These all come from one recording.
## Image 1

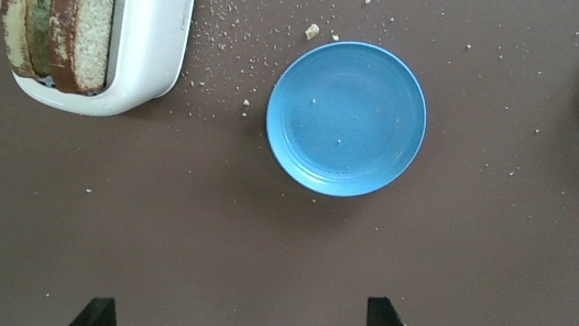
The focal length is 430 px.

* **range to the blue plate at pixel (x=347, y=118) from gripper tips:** 16 inches
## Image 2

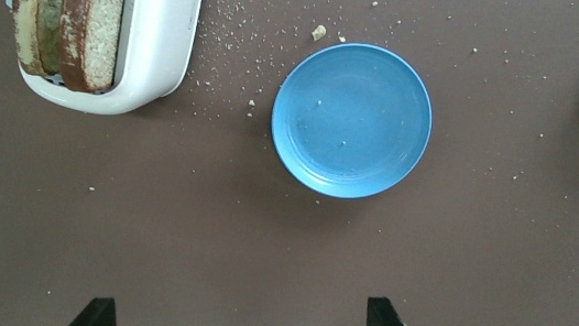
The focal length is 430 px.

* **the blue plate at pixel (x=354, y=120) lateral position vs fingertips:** 5 inches right
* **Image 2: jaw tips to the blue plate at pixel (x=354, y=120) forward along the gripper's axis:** 15 inches
